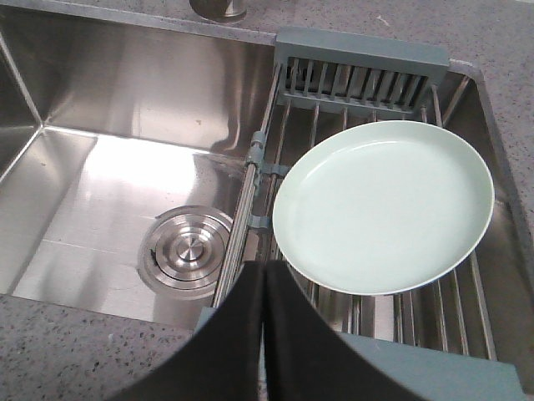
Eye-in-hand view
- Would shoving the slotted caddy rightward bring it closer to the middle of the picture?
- no
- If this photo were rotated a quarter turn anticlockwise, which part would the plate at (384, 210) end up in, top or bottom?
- top
